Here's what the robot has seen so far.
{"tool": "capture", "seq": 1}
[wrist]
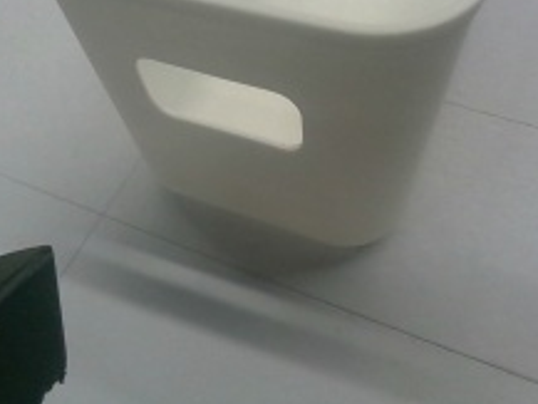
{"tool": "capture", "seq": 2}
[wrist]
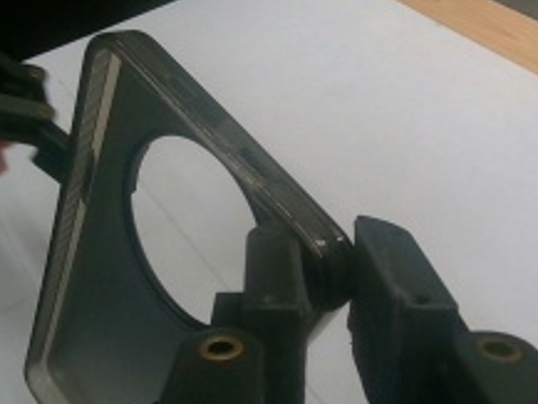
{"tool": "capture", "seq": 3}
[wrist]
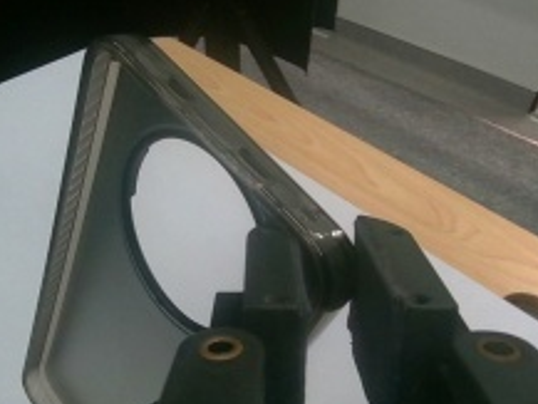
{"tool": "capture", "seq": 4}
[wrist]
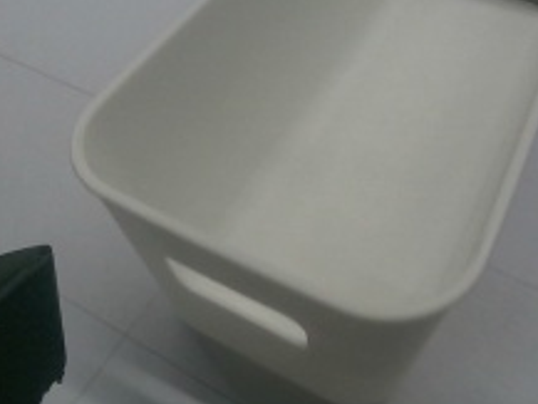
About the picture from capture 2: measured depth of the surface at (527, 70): 43.0 cm.
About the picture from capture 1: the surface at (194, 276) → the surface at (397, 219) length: 6.9 cm.
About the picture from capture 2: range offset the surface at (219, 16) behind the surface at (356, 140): 12.7 cm.
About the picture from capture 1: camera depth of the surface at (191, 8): 10.2 cm.
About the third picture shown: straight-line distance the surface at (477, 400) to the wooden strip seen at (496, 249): 42.1 cm.
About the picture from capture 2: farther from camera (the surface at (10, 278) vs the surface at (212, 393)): The surface at (10, 278).
